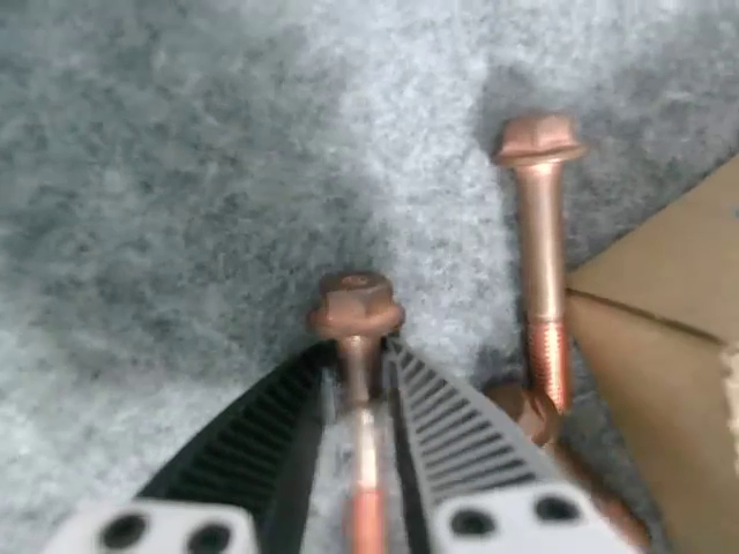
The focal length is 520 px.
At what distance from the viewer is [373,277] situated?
10.4cm

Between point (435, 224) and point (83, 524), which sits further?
point (435, 224)

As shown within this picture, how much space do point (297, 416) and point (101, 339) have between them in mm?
39

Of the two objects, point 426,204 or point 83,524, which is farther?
point 426,204

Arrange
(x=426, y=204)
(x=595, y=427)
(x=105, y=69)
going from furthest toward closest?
(x=595, y=427) > (x=426, y=204) > (x=105, y=69)

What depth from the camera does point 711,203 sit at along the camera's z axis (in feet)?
0.40

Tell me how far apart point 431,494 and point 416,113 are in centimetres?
7.3

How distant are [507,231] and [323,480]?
0.07 metres

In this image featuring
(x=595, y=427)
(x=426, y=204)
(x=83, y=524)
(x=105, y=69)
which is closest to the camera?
(x=83, y=524)

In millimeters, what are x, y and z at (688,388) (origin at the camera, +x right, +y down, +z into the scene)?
(60, 21, 98)

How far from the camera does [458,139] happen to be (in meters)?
0.11

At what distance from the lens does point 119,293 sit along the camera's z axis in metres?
0.10

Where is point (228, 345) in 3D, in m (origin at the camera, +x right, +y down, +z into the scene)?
(-0.028, 0.014, 0.105)

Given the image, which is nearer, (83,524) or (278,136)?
(83,524)

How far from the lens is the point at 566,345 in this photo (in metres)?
0.12

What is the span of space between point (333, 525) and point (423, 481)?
48 mm

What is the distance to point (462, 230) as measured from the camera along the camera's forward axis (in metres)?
0.12

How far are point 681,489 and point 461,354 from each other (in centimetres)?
6.3

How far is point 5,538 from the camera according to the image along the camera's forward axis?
99 millimetres

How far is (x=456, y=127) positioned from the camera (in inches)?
4.38

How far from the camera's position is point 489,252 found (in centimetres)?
11.8

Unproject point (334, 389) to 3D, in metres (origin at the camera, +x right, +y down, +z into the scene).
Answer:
(-0.007, 0.024, 0.108)

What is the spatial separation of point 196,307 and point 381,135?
1.99 inches
